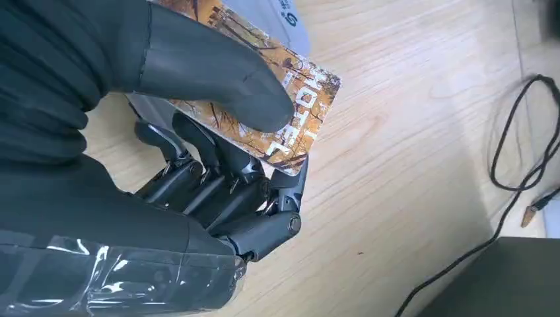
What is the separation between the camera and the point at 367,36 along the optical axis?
0.26 meters

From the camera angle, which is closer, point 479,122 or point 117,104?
point 117,104

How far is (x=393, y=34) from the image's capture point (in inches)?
10.60

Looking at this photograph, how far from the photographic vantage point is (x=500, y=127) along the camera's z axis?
359 millimetres

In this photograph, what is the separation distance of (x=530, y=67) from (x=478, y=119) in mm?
123

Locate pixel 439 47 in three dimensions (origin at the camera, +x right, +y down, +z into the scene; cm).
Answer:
(16.7, -11.9, 29.7)

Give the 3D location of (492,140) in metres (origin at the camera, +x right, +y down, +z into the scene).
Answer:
(0.266, -0.026, 0.355)

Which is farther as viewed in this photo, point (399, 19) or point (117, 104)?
point (399, 19)

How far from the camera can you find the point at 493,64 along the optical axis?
0.34 m

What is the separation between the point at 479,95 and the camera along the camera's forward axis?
1.094 feet

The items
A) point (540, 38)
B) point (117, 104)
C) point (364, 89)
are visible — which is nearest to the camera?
point (117, 104)

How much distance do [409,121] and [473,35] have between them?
5.32 inches

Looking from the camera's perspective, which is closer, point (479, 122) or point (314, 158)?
point (314, 158)

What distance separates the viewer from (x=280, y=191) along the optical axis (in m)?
0.14

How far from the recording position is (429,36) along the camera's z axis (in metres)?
0.29

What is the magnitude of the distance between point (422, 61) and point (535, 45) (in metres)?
0.21

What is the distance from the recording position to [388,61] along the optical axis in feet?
0.89

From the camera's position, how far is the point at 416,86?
0.29 meters

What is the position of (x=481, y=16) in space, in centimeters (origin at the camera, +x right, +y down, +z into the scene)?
(22.6, -16.3, 31.9)

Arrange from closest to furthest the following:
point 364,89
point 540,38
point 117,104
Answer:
point 117,104 < point 364,89 < point 540,38

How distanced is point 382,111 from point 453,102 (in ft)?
0.35

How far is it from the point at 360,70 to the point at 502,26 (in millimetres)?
224

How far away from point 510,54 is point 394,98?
0.654 ft
